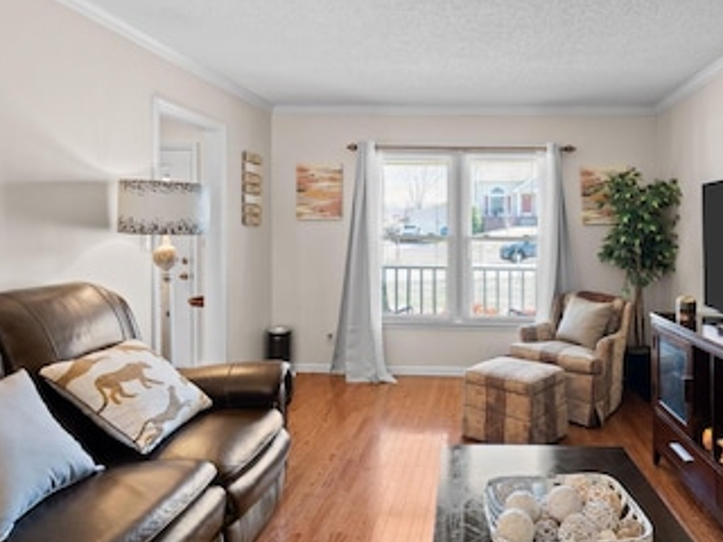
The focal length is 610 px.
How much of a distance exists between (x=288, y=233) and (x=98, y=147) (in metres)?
2.43

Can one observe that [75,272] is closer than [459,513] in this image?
No

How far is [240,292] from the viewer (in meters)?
4.97

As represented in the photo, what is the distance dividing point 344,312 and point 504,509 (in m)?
3.72

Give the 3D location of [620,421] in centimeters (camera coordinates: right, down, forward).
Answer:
(182, 104, 407)

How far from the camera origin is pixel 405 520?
9.31ft

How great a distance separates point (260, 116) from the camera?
529cm

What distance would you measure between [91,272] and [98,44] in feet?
3.82

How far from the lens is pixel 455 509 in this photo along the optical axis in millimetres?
1898

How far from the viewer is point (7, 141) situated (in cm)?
272

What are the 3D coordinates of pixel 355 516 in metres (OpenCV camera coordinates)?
(0.00, 1.14, 2.91)

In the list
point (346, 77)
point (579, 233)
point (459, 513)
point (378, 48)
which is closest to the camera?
point (459, 513)

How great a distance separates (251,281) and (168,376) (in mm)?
2567

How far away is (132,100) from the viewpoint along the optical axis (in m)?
3.55

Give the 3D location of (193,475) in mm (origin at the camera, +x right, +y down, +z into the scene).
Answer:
(-544, 681, 2164)

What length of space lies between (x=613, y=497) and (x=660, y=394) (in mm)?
1756

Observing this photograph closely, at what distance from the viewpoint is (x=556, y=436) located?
3704 millimetres

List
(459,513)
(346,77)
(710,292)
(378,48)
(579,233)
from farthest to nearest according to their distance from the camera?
(579,233) → (346,77) → (378,48) → (710,292) → (459,513)

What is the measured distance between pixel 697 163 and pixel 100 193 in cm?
382

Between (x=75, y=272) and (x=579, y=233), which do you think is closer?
(x=75, y=272)

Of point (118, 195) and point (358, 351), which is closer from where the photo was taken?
point (118, 195)

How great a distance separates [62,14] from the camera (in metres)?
2.99

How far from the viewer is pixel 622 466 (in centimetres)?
210
